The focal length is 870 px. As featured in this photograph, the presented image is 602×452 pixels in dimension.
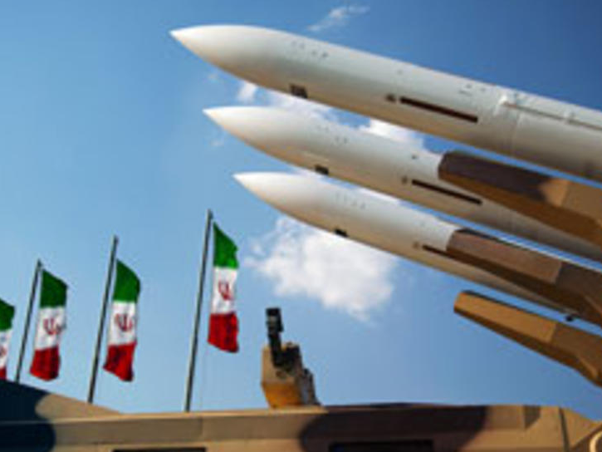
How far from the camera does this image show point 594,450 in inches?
285

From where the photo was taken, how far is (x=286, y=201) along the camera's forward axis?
50.6ft

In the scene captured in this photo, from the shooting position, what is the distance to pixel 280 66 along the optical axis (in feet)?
42.1

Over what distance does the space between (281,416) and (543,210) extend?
3421 mm

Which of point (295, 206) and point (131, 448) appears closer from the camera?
point (131, 448)

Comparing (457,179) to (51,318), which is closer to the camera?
(457,179)

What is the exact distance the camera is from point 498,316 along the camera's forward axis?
9657 millimetres

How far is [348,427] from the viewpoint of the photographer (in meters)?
7.74

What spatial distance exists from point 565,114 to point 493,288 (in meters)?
3.72

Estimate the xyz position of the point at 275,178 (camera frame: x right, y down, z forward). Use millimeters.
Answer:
(-475, -879, 16043)

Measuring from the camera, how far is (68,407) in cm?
872

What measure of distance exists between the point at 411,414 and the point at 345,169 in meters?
6.61

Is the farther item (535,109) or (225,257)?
(225,257)

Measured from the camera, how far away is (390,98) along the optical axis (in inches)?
482

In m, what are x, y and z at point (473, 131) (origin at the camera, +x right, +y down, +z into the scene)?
(2.34, -1.28, 11.93)

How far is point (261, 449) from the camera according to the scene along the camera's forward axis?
25.6 ft

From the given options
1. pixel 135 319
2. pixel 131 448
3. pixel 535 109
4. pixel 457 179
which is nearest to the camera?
pixel 131 448

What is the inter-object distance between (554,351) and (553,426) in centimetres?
210

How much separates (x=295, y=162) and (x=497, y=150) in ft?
11.8

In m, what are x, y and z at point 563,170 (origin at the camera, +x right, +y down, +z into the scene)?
(3.44, -0.73, 11.58)

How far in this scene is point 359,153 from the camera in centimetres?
1369

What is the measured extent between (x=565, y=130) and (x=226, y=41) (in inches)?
210

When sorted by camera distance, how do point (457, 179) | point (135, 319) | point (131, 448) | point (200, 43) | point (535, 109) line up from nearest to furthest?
point (131, 448)
point (457, 179)
point (535, 109)
point (200, 43)
point (135, 319)
